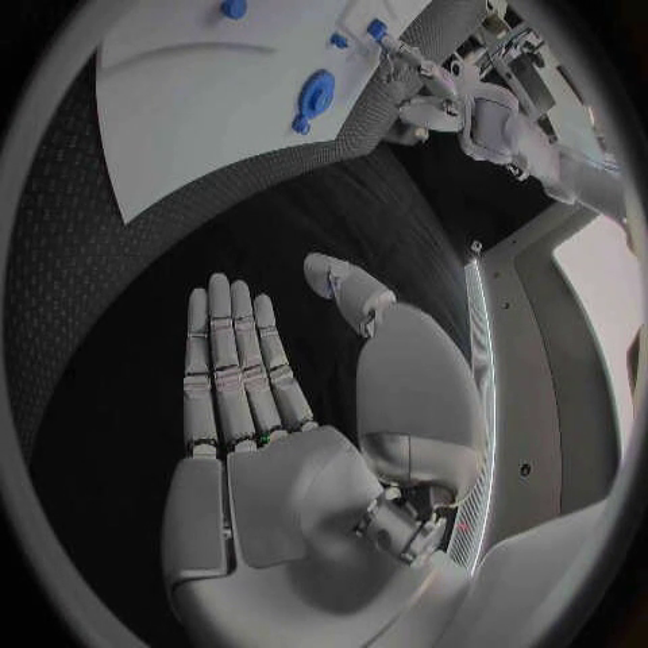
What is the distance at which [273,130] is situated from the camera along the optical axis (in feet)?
0.593

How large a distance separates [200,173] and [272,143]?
111 mm

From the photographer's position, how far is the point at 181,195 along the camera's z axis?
141 mm

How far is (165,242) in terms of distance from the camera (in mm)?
161

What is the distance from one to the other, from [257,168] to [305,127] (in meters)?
0.083

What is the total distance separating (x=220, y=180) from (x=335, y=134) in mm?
279

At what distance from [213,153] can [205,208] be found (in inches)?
2.68

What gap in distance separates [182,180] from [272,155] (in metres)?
0.144

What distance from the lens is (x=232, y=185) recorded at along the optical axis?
0.673ft

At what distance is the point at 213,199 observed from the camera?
0.191 metres

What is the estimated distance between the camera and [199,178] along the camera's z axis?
0.147m

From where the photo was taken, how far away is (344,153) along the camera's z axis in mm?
450

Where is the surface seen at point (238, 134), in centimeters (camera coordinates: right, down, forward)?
(-8.8, -16.4, 14.5)

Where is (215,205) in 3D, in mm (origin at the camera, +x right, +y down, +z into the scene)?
(-140, -127, 203)

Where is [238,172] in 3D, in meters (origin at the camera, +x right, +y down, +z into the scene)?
(-0.106, -0.159, 0.193)

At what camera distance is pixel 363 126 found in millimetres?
385

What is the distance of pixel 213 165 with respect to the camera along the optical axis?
0.150 metres
